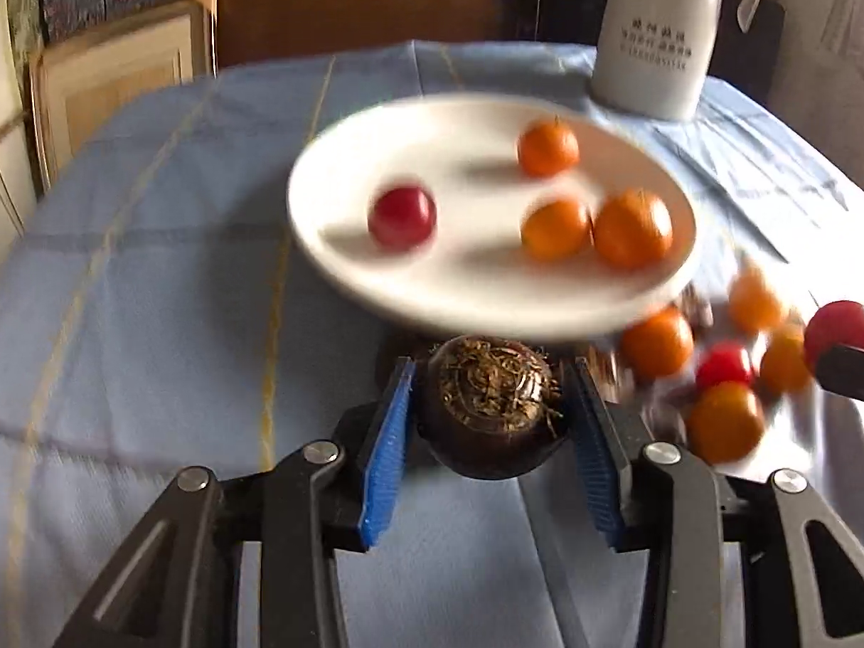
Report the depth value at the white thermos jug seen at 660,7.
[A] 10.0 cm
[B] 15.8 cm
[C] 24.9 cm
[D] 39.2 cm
[D]
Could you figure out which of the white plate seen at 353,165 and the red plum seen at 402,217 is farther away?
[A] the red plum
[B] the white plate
[B]
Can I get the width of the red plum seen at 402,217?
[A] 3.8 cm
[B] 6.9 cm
[A]
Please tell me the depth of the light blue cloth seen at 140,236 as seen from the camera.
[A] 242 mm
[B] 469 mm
[A]
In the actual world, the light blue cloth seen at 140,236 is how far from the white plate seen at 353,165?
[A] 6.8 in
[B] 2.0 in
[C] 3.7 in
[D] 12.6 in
[A]
